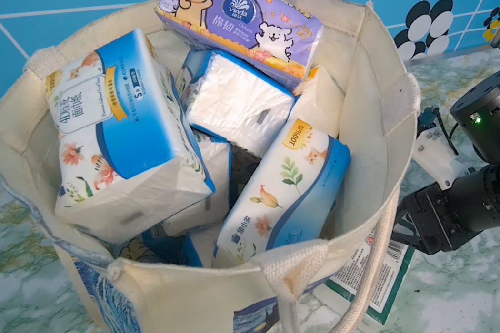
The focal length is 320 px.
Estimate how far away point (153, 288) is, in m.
0.155
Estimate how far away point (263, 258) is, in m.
0.163
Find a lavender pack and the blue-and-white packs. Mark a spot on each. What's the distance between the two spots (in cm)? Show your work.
Lavender pack: at (235, 16), depth ≈ 26.8 cm
Blue-and-white packs: at (281, 194), depth ≈ 25.4 cm
Difference in the image plane ≈ 14.4 cm
Depth difference = 26.8 - 25.4 = 1.4 cm
Total distance = √(difference in the image plane² + depth difference²) = √(14.4² + 1.4²) = 14.5 cm
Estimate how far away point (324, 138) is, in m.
0.284
